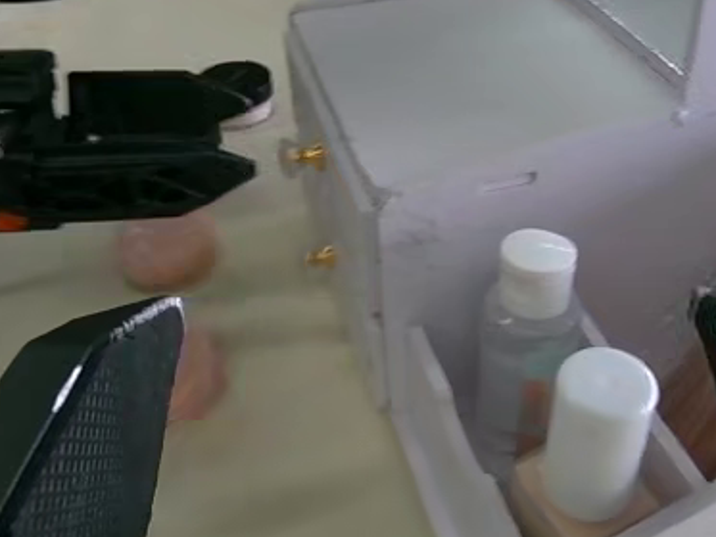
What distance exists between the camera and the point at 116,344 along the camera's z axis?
0.080 meters

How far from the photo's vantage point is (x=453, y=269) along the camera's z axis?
9.69 inches

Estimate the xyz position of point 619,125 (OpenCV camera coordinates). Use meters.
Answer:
(0.086, -0.047, 0.245)

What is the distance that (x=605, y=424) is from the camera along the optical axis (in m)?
0.173

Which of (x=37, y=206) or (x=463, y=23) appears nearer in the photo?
(x=37, y=206)

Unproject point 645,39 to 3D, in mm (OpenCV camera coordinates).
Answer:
(116, -92, 299)

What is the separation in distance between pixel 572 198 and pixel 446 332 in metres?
0.063

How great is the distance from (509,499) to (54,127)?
208mm

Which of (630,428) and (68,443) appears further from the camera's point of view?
(630,428)

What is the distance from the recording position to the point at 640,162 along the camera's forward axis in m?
0.240

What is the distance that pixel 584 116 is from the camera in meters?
0.266

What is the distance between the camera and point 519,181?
9.29 inches

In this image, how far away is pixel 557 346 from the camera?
224 mm

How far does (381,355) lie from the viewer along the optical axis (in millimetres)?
281

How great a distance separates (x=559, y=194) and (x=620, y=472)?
0.093 meters

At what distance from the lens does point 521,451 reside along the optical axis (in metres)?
0.249

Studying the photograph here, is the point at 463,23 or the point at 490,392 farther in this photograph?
the point at 463,23

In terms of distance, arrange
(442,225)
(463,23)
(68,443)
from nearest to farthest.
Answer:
(68,443) < (442,225) < (463,23)

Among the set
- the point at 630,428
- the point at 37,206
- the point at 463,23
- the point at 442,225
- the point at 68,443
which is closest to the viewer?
the point at 68,443

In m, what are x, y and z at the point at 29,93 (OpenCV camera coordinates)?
(-0.118, -0.064, 0.272)

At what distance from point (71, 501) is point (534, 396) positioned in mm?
188

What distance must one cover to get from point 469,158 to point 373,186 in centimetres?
3.4

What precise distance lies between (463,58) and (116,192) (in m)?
0.147
